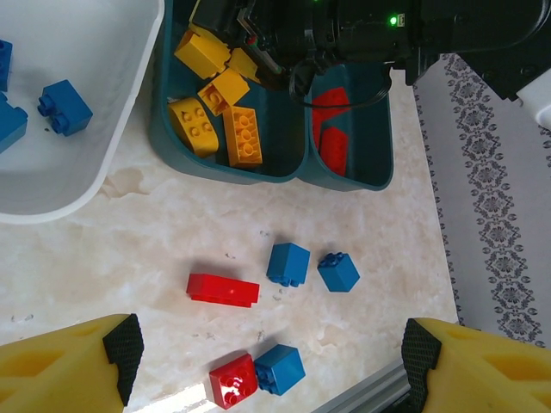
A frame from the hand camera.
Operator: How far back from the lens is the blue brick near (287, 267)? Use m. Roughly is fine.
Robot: 0.37m.
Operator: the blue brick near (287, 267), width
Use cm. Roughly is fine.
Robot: 4cm.
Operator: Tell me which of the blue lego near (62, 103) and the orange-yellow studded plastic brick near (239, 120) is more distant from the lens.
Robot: The orange-yellow studded plastic brick.
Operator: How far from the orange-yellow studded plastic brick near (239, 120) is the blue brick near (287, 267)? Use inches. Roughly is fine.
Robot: 7in.
